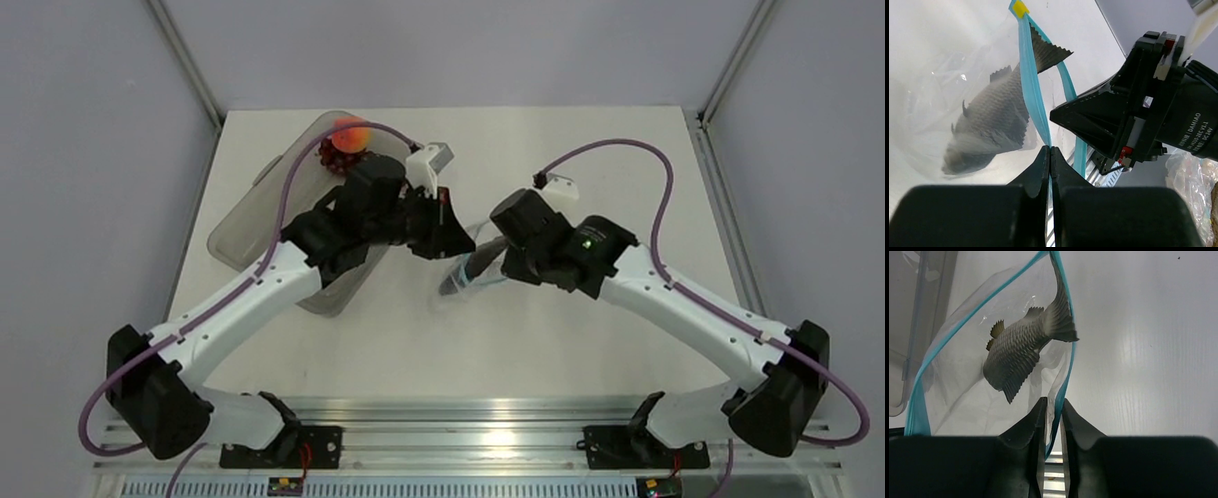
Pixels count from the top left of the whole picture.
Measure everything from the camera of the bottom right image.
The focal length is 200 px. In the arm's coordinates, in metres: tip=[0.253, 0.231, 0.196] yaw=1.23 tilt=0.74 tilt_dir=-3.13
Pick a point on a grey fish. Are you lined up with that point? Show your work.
Grey fish: pixel (1020, 354)
Spot straight below the gripper: (1089, 368)
Offset right in the picture ≈ -0.029 m
Offset up in the picture ≈ 0.036 m
Picture right, in the arm's axes = (cos(yaw), sin(yaw)) = (cos(1.23), sin(1.23)) = (0.334, 0.942)
Picture up, in the arm's axes = (-sin(yaw), cos(yaw)) = (-0.942, 0.334)
Move = offset right × picture right + offset up × picture up = -0.029 × (0.334, 0.942) + 0.036 × (-0.942, 0.334) = (-0.044, -0.015) m
New position = tip + move = (0.253, 0.231) + (-0.044, -0.015) = (0.209, 0.216) m
Length of the move = √((-0.044)² + (-0.015)²) = 0.046 m
Lined up (within 0.02 m)? 0.046 ≥ 0.02, so no
